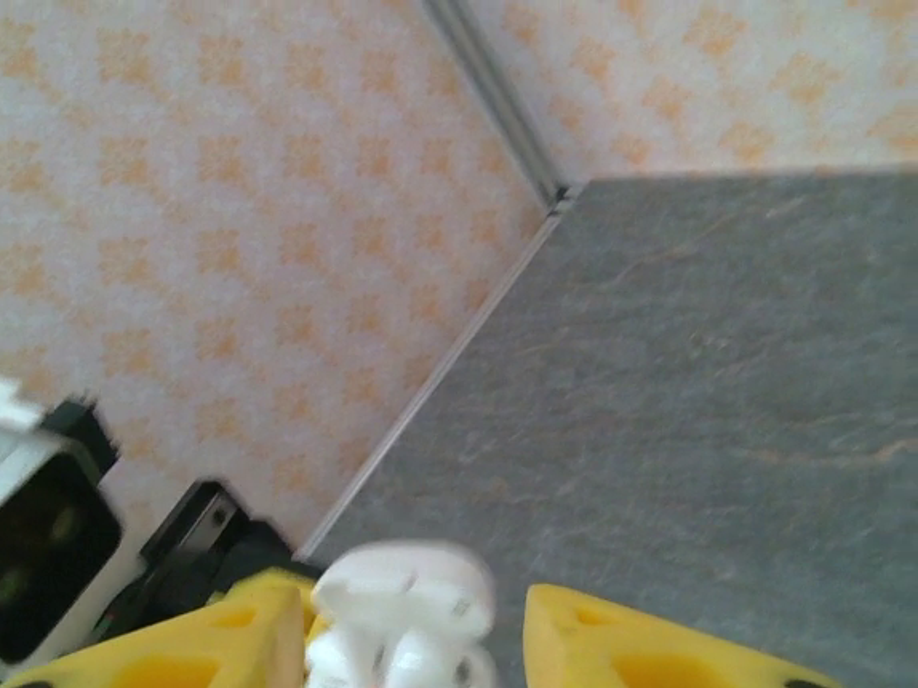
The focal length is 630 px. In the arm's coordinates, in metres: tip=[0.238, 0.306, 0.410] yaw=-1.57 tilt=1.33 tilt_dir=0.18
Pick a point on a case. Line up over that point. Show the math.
Case: pixel (411, 664)
Going straight down, the gripper lands: below the image
Gap right in the image ≈ -0.026 m
Gap up in the image ≈ 0.010 m
Image right, in the arm's axes = (cos(yaw), sin(yaw)) = (cos(-1.57), sin(-1.57)) = (0.001, -1.000)
Image up, in the arm's axes = (-sin(yaw), cos(yaw)) = (1.000, 0.001)
Move = gap right × image right + gap up × image up = -0.026 × (0.001, -1.000) + 0.010 × (1.000, 0.001) = (0.010, 0.026) m
Target = tip + move = (0.238, 0.306) + (0.010, 0.026) = (0.248, 0.332) m
Distance to move = √(0.010² + 0.026²) = 0.028 m
Lined up before moving (within 0.02 m)? 0.028 ≥ 0.02, so no
